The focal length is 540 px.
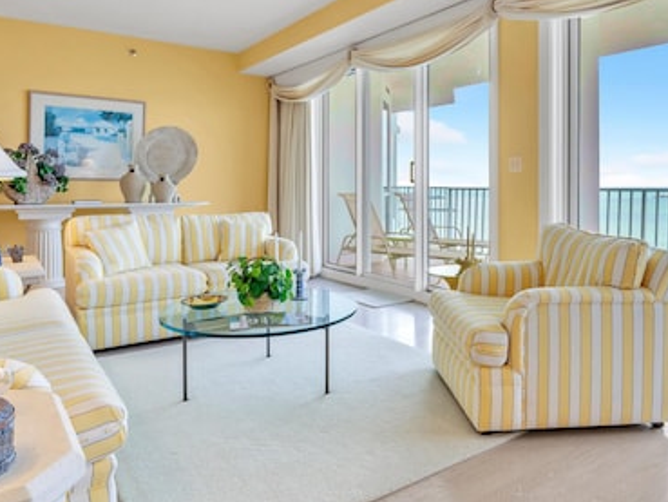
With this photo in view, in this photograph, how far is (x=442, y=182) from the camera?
465cm

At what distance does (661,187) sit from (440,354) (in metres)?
1.67

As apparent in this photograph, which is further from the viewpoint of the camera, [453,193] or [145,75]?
[145,75]

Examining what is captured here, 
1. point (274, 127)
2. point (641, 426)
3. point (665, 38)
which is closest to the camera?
point (641, 426)

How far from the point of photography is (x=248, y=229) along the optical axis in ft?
15.4

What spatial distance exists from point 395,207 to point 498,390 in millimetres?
3130

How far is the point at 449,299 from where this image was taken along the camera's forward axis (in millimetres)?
2819

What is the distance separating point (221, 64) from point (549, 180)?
4.27 metres

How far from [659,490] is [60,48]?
5.86 meters

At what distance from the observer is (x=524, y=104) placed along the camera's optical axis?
11.6ft

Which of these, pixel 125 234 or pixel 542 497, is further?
pixel 125 234

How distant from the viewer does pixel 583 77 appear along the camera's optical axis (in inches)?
130

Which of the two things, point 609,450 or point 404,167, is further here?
point 404,167

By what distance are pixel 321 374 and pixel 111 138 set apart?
387 centimetres

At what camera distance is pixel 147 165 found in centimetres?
570

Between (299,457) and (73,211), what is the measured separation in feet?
12.5

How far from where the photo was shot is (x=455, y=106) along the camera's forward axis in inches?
176

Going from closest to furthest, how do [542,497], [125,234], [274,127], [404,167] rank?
[542,497] → [125,234] → [404,167] → [274,127]

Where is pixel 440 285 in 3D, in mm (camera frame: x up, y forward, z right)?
(-290, 4704, 957)

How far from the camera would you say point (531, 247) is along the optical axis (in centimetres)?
359

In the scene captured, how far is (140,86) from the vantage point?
581cm

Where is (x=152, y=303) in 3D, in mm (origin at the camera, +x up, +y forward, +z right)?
(-329, 3799, -1180)

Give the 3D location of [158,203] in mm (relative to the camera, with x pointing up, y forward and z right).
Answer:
(485, 5469, -1681)
